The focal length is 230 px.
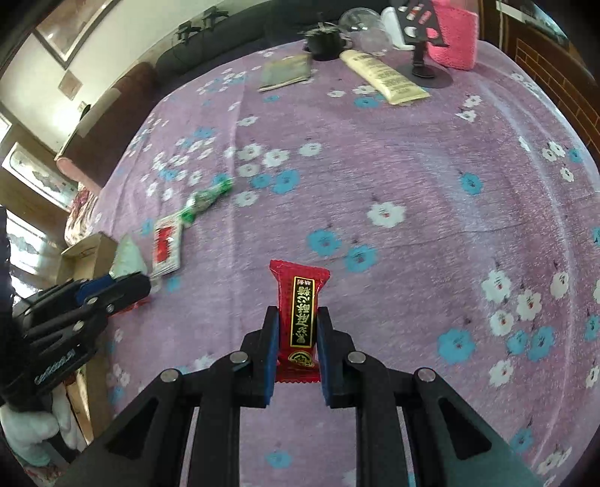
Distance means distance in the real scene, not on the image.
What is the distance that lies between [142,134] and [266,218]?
0.463 meters

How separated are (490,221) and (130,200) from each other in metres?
0.444

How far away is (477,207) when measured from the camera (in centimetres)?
13.1

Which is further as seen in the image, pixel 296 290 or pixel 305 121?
pixel 305 121

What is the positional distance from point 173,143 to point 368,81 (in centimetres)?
30.7

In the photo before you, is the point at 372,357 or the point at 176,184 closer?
the point at 372,357

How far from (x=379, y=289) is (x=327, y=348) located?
7.0 centimetres

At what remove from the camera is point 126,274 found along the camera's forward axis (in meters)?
0.142

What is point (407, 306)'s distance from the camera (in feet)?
0.425

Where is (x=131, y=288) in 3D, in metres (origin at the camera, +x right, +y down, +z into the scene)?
(-0.115, 0.024, 0.129)

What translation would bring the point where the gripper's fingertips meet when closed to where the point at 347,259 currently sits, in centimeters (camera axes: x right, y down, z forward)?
(3.3, -3.3, 2.5)

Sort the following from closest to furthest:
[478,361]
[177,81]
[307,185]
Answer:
[478,361]
[307,185]
[177,81]

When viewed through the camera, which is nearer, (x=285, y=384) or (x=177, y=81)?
(x=285, y=384)

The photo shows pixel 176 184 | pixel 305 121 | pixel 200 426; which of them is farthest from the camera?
pixel 176 184

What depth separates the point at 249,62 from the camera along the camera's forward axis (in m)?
0.352

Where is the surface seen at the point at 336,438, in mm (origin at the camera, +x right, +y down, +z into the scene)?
(25, 118, 111)

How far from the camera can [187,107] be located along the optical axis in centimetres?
35.9

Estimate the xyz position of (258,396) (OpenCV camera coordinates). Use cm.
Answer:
(-1.3, 4.7, 6.5)

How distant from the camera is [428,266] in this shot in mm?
133

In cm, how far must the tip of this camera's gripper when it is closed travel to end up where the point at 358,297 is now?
4.1

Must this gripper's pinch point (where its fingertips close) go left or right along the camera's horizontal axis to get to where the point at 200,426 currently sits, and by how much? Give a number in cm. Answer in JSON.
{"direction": "left", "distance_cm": 2.7}

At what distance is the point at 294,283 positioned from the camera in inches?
4.89

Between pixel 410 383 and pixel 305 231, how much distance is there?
0.127m

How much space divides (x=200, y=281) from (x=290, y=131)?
0.566 feet

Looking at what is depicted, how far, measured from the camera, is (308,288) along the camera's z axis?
0.123 m

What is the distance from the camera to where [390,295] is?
0.446ft

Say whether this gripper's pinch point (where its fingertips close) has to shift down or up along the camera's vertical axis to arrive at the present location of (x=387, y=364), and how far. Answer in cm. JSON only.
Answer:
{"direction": "down", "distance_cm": 3.1}
